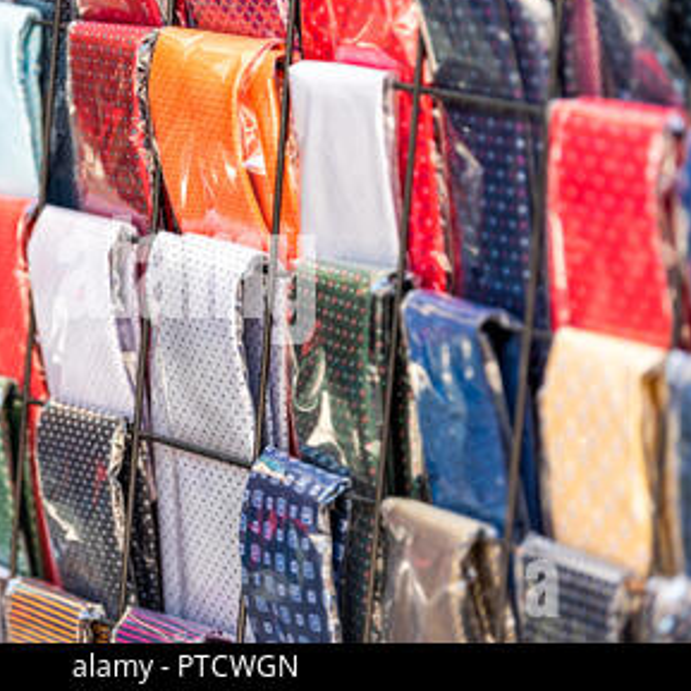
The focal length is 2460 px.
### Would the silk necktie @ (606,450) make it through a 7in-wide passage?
Yep.

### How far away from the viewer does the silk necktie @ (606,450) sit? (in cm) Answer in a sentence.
The camera is separated from the silk necktie @ (606,450) by 178.9cm.

